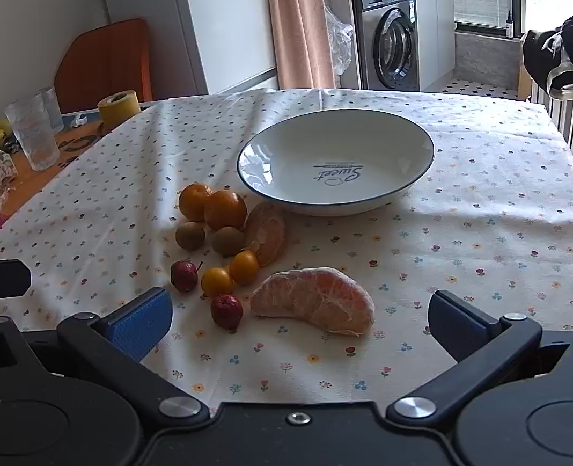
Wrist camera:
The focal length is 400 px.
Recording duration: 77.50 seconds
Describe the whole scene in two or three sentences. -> A white bowl sits on a table with a speckled, floral-patterned white covering, next to a cluster of small orange, brown and dark red fruit-like items and two pinkish-orange segment-shaped pieces. Two black gripper fingers with blue pads reach in from the bottom of the picture. A chair, a curtain and a front-loading appliance are visible in the background.
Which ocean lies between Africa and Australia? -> The Indian Ocean lies between Africa and Australia.
Taking depth into account, what's the distance between the point @ (x=491, y=228) and the spot at (x=284, y=333)? Give it in cm. Digits only. -> 20.6
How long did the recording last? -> 77.50 seconds
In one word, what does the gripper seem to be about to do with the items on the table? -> Picking
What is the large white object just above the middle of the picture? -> Bowl
